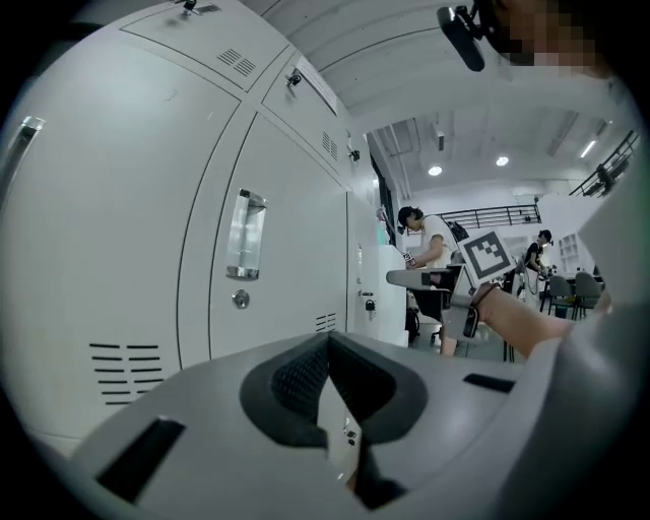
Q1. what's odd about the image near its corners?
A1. dark, with a curved fisheye look

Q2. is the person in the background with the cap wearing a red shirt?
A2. no, the shirt on the person in the cap is white.

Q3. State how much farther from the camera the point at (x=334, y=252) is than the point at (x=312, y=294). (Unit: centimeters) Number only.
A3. 7.0

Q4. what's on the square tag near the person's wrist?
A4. it has a blocky black and white pattern, like a fiducial marker.

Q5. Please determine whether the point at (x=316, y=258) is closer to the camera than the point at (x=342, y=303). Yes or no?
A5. yes

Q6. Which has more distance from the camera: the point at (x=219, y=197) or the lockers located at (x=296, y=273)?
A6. lockers located at (x=296, y=273)

